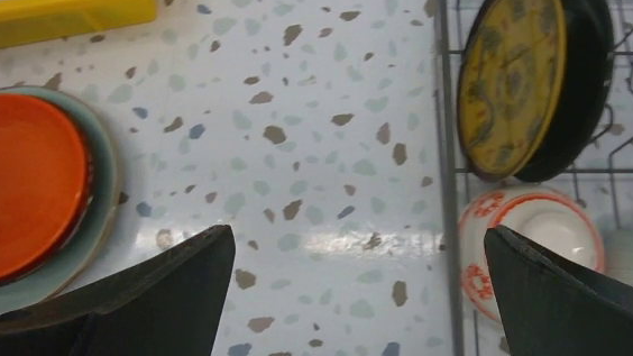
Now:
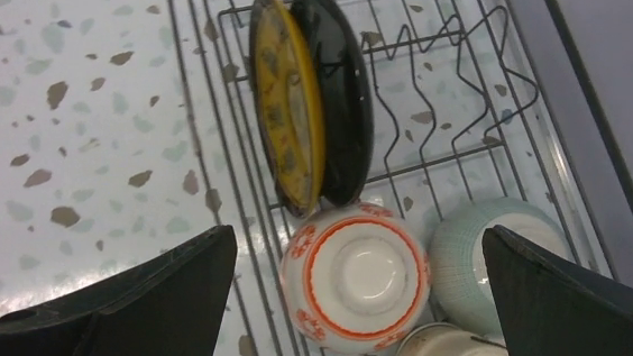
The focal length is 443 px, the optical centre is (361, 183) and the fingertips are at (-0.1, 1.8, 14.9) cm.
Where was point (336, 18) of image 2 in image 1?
[592, 3]
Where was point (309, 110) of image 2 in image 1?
[556, 80]
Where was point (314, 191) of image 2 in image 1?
[525, 160]
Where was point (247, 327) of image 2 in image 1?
[404, 274]
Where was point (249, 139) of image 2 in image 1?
[445, 108]
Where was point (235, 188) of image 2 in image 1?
[422, 147]
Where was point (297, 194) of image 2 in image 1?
[488, 164]
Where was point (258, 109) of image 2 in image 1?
[461, 83]
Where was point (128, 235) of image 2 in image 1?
[321, 164]
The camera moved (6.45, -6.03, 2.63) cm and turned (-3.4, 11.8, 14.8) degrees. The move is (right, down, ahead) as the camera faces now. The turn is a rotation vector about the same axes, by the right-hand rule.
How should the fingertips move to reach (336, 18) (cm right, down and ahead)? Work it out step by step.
Same point in image 1: (592, 3)
Lens distortion: small
With the camera's turn undone = (592, 3) rotated by (3.4, -11.8, -14.8) degrees = (439, -54)
Disparity in x = 439 - 336 = 103 px
Pixels from centre = 439 - 361 = 78 px
Depth = (focal length · move right - pixels from centre · move ahead) / disparity = (443 · 6.45 - 78 · 2.63) / 103 = (2857.35 - 205.14) / 103 = 2652.21 / 103 = 25.7 cm
Right of the camera = (x - centre x) · depth / focal length = (336 - 361) · 25.7 / 443 = -1.5 cm
Down from the camera = (y - centre y) · depth / focal length = (18 - 183) · 25.7 / 443 = -9.6 cm
From the fingertips = (right, down, depth) - fingertips = (-1.5, -9.6, 25.7) - (-0.1, 1.8, 14.9) = (-1.4, -11.4, 10.8) cm
Would closing now pinch that exact spot? no
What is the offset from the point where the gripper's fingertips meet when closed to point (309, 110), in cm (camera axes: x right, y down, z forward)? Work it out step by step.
Same point in image 1: (556, 80)
Lens distortion: small
With the camera's turn undone = (556, 80) rotated by (3.4, -11.8, -14.8) degrees = (424, 26)
Disparity in x = 424 - 309 = 115 px
Pixels from centre = 424 - 361 = 63 px
Depth = (focal length · move right - pixels from centre · move ahead) / disparity = (443 · 6.45 - 63 · 2.63) / 115 = (2857.35 - 165.69) / 115 = 2691.66 / 115 = 23.4 cm
Right of the camera = (x - centre x) · depth / focal length = (309 - 361) · 23.4 / 443 = -2.7 cm
Down from the camera = (y - centre y) · depth / focal length = (110 - 183) · 23.4 / 443 = -3.9 cm
From the fingertips = (right, down, depth) - fingertips = (-2.7, -3.9, 23.4) - (-0.1, 1.8, 14.9) = (-2.6, -5.7, 8.5) cm
Would closing now pinch that exact spot? no
